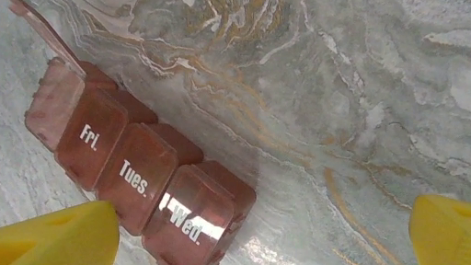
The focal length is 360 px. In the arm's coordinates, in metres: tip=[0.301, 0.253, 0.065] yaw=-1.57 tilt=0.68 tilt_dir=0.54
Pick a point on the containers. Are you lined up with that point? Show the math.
Containers: pixel (135, 176)
Where the gripper would land if it went straight down: (312, 186)
Gap right in the image: about -0.065 m
Gap up in the image: about 0.004 m
Image right, in the arm's axes = (cos(yaw), sin(yaw)) = (cos(-1.57), sin(-1.57)) = (0.001, -1.000)
Image up, in the arm's axes = (-sin(yaw), cos(yaw)) = (1.000, 0.001)
Move = gap right * image right + gap up * image up = -0.065 * (0.001, -1.000) + 0.004 * (1.000, 0.001) = (0.004, 0.065) m
Goal = tip + move = (0.301, 0.253) + (0.004, 0.065) = (0.305, 0.318) m
Distance to move = sqrt(0.004^2 + 0.065^2) = 0.065 m
Lined up (within 0.02 m)? 0.065 >= 0.02, so no
